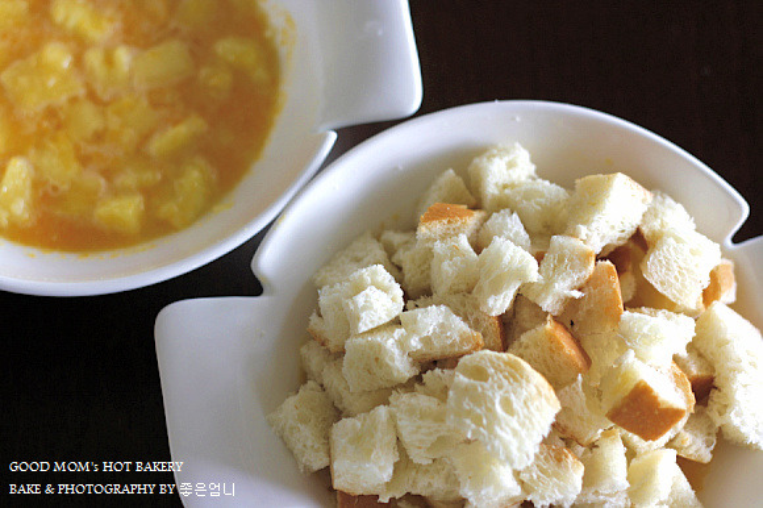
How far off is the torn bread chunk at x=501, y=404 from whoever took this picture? 10.5 inches
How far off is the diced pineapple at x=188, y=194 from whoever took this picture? 12.7 inches
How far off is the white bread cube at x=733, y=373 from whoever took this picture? 11.7 inches
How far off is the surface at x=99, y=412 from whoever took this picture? 13.2 inches
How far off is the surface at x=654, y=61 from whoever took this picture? 14.8 inches
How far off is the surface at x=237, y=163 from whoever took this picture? 13.0 inches
